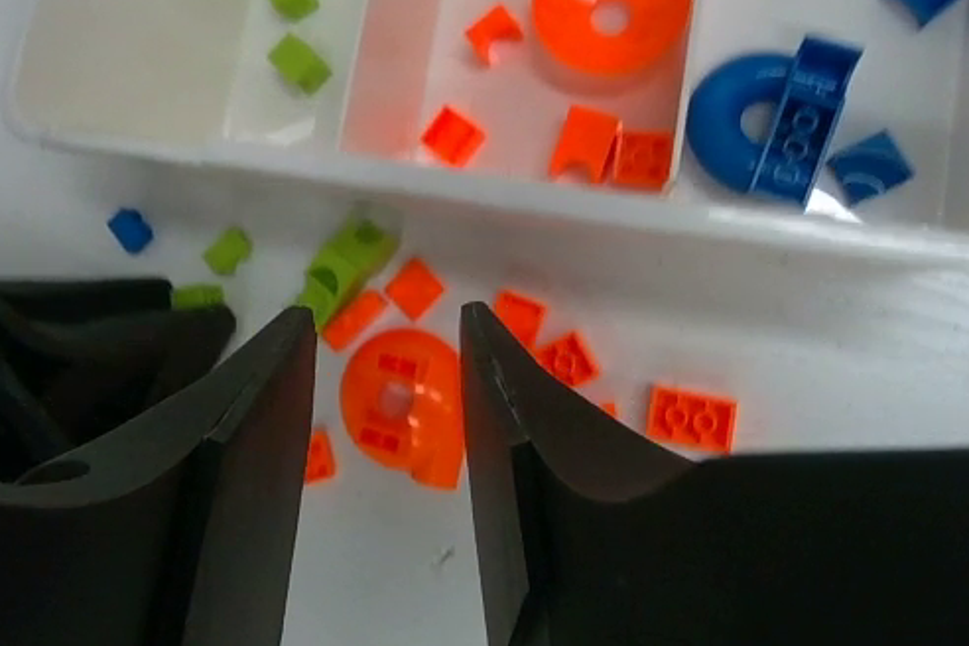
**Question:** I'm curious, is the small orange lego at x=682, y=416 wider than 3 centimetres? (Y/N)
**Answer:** N

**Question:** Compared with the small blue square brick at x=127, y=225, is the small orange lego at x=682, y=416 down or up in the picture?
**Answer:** down

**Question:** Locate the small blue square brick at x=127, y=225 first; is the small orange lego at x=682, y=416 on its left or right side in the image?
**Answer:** right

